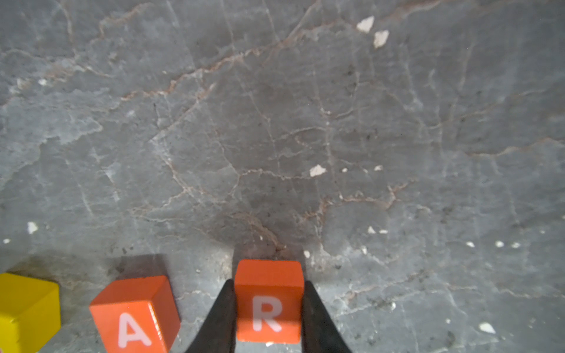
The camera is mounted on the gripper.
Say whether the cube @ (134, 315) is less than 10 centimetres from the pincer tips.
Options: No | Yes
Yes

